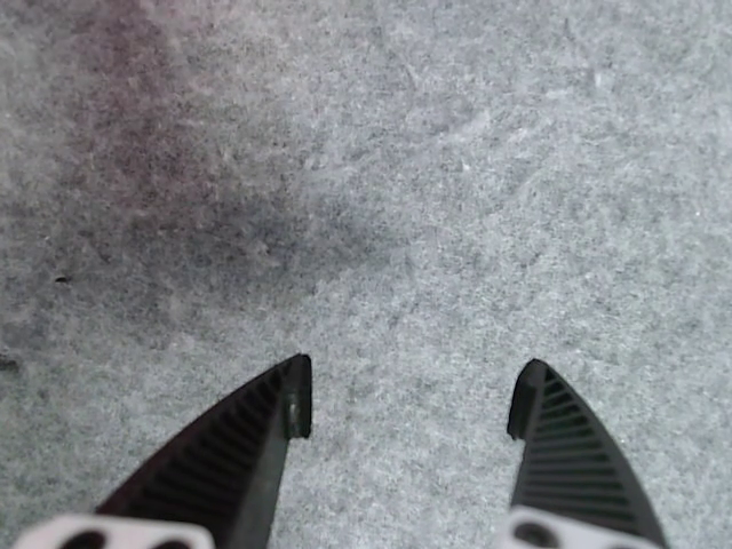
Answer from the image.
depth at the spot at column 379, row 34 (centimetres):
18.6
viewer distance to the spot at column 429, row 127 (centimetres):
18.5
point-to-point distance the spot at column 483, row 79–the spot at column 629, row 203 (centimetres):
6.9
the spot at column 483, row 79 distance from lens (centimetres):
18.7
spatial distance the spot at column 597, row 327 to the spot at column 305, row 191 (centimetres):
11.4
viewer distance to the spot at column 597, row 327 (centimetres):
18.4
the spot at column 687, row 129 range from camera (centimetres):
19.0
